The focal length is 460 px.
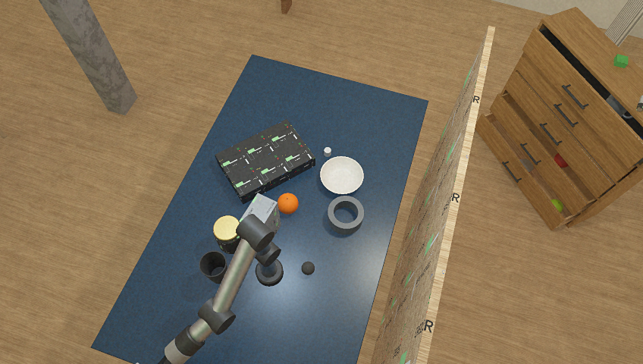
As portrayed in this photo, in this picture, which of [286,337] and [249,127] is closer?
[286,337]

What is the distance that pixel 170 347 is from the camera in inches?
42.58

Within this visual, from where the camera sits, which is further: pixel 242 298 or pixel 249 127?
pixel 249 127

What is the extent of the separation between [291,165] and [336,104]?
336 mm

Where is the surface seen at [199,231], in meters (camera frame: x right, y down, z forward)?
(-0.379, 0.154, 1.410)

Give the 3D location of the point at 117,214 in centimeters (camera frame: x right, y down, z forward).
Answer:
(-102.9, 16.7, 230.4)

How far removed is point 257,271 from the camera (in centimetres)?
131.5

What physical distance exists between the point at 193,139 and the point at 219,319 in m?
1.65

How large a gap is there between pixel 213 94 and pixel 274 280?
1676 millimetres

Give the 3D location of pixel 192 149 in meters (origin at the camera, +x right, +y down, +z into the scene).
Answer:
(-0.709, -0.177, 2.499)

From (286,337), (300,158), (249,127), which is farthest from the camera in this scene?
(249,127)

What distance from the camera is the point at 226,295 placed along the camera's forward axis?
3.466ft

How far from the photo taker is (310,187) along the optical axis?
4.891 feet

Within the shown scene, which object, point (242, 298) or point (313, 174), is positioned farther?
point (313, 174)

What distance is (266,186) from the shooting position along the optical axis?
4.754ft

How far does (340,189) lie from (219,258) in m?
0.44

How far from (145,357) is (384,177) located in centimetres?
88.5

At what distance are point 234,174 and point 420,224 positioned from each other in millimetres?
669

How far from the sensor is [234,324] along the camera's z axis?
1.28 meters

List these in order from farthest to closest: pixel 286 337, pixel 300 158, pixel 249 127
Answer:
pixel 249 127
pixel 300 158
pixel 286 337

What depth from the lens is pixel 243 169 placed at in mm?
1456

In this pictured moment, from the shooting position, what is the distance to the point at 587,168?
2.04m

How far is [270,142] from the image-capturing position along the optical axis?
150.8 cm
